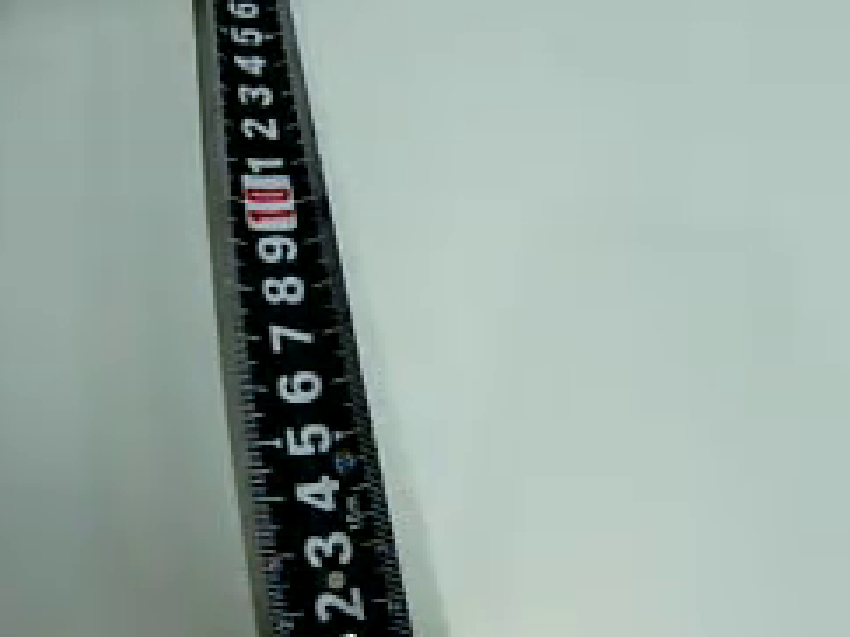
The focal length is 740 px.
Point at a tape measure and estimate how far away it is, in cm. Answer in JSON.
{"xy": [320, 516], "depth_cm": 11.7}
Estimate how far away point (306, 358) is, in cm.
12.8
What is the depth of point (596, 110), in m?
0.175
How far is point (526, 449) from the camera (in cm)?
14.5
